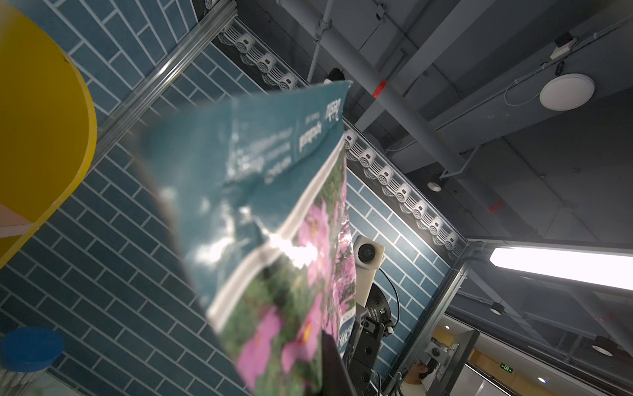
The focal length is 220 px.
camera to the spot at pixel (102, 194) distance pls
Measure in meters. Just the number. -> 0.557
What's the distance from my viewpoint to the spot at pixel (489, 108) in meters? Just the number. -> 1.775
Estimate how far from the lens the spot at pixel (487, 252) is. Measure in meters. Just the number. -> 0.675
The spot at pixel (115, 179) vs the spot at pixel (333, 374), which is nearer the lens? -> spot at pixel (333, 374)
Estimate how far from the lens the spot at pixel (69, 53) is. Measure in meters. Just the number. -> 0.398
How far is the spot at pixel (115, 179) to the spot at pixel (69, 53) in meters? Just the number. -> 0.258
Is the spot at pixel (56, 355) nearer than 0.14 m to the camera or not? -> no
